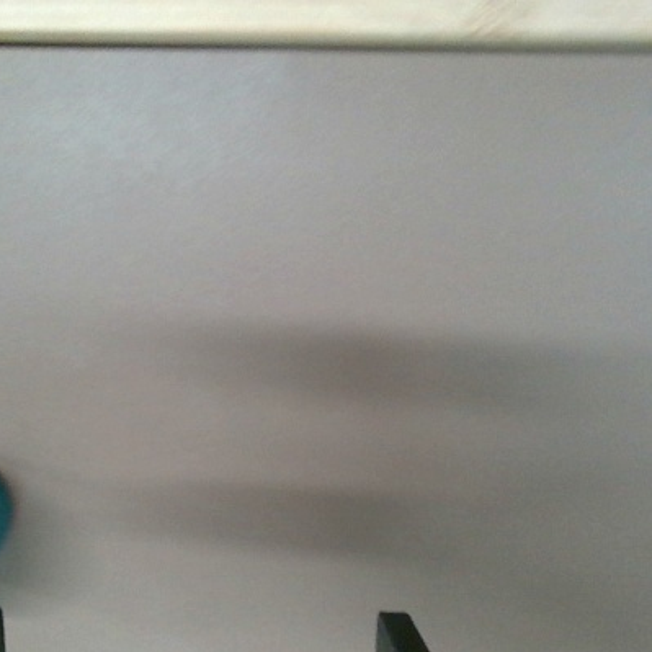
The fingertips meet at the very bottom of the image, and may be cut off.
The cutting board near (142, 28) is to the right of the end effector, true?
no
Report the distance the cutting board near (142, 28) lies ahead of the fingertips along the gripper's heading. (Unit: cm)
13.0 centimetres
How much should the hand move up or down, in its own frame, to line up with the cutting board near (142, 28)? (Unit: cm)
20.3 centimetres up
